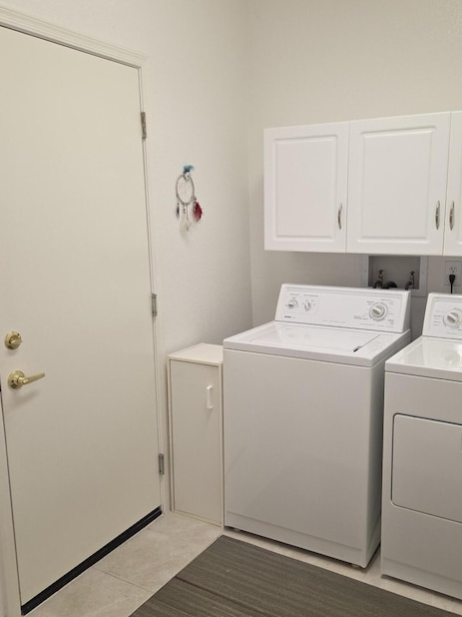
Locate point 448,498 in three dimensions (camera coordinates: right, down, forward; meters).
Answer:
(0.81, 0.71, 2.06)

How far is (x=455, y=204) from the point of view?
239 centimetres

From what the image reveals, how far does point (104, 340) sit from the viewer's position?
7.76 ft

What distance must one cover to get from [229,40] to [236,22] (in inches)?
5.5

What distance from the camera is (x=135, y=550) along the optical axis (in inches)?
98.2

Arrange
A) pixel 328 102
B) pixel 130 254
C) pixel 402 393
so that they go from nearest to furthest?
pixel 402 393 → pixel 130 254 → pixel 328 102

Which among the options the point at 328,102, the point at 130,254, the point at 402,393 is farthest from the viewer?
the point at 328,102

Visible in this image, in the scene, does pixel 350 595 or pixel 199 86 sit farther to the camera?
pixel 199 86

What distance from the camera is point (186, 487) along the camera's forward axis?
2.76 m

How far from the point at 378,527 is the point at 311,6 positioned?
8.56 ft

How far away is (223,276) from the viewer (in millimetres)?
3128

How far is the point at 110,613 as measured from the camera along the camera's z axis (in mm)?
2099

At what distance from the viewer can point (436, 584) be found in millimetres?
2137

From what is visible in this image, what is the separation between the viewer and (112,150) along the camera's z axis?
2.32 meters

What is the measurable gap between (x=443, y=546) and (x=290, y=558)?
66 cm

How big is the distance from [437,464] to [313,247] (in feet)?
3.87

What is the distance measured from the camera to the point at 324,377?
2247 millimetres

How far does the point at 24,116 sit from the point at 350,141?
1400mm

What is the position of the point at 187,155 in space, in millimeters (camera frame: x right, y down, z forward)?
(-215, -754, 2791)

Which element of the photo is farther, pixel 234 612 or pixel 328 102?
pixel 328 102

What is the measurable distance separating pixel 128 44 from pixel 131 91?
19 centimetres

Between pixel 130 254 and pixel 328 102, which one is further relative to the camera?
pixel 328 102

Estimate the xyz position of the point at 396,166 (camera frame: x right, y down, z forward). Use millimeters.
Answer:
(740, -634, 2489)
